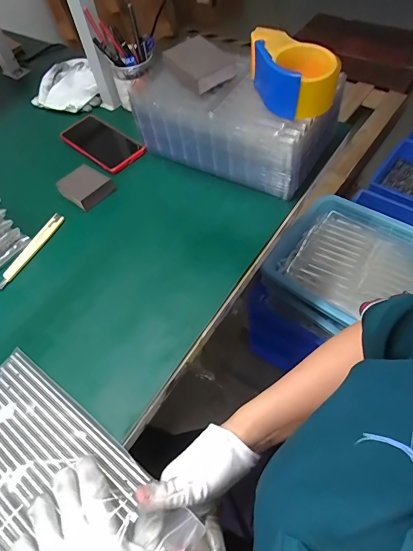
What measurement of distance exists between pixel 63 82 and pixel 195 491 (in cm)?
73.6

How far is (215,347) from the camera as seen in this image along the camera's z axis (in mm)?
1165

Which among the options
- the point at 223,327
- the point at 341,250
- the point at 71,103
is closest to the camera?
the point at 71,103

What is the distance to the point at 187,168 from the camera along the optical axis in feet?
1.955

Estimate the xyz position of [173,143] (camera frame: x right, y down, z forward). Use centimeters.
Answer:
(-5.0, -20.4, 56.4)

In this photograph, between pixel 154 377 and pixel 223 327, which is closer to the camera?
pixel 154 377

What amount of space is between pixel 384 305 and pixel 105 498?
1.022ft

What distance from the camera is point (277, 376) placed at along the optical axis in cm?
107.0

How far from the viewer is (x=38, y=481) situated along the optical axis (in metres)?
0.349

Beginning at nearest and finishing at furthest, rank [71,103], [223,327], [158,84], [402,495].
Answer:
[402,495] → [158,84] → [71,103] → [223,327]

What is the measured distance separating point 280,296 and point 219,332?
1.191 ft

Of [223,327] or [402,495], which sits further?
[223,327]

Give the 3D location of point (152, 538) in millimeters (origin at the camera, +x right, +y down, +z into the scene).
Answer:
(-45, 218, 304)

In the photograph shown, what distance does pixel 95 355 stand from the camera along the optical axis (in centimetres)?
42.5

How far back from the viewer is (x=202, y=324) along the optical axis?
0.432m

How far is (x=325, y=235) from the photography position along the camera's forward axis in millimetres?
806

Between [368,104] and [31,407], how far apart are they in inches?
70.54

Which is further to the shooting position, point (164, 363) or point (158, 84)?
point (158, 84)

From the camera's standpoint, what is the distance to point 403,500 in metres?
0.188

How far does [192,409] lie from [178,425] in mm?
50

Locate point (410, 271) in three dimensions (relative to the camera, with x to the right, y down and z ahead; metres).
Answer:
(0.405, -0.008, 0.724)

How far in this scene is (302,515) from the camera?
236mm

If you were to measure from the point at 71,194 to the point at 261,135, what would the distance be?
300 mm
